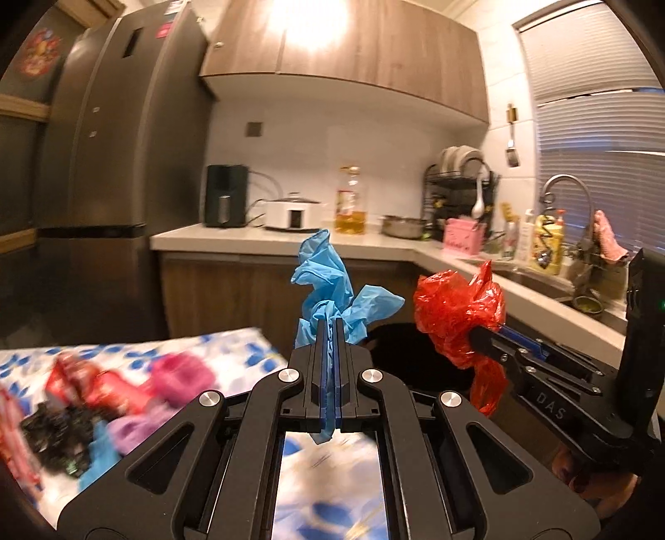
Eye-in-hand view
i need the depth for pixel column 224, row 143
Answer in centimeters.

120.8 centimeters

Work out how far the blue bag at column 328, row 287 is from the camera's viewpoint. Answer in centimeters. Don't guess: give NOT_FOUND if it isn't shown.

15.3 centimeters

Guess how far pixel column 259, row 177 is from the lens. Answer in centimeters.

127.7 centimeters

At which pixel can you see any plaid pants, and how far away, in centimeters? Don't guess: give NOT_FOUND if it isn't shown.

NOT_FOUND

